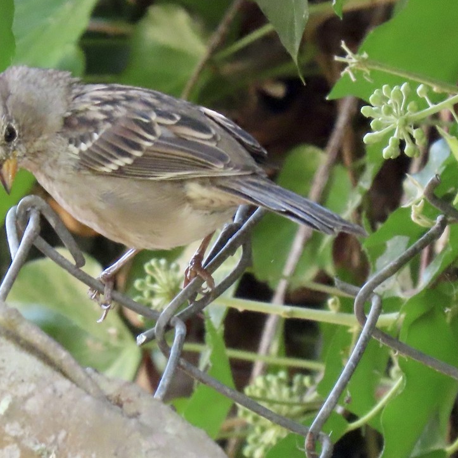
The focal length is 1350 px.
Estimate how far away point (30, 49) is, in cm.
55.0
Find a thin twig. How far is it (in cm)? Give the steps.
Location: (305, 232)
Endpoints: (253, 380), (351, 97)
Apparent size = sqrt((351 - 253)^2 + (380 - 97)^2) = 299 px
Real size: about 12.0 cm
Depth = focal length * real size / apparent size = 1350 * 12.0 / 299 = 54.2 cm
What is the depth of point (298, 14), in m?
0.369
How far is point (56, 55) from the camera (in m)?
0.548
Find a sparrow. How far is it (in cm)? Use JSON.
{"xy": [127, 160], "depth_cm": 49.4}
